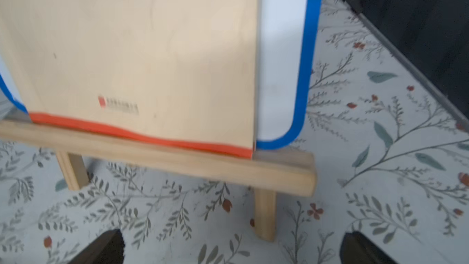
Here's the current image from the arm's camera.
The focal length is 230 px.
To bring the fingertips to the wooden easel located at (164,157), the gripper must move four centimetres left, zero centimetres up and five centimetres forward.
